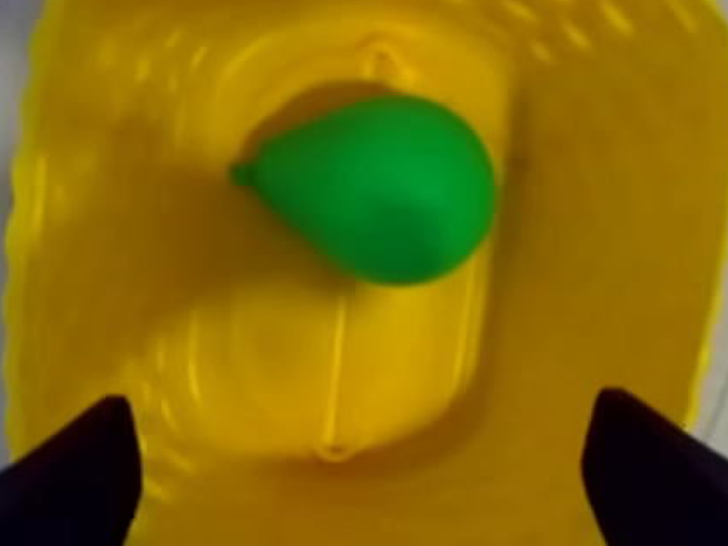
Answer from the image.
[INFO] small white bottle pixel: no small white bottle in this image
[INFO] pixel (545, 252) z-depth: 249 millimeters
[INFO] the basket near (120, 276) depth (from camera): 214 millimeters
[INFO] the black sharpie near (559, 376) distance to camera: not in view
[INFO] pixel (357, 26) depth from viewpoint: 238 millimeters
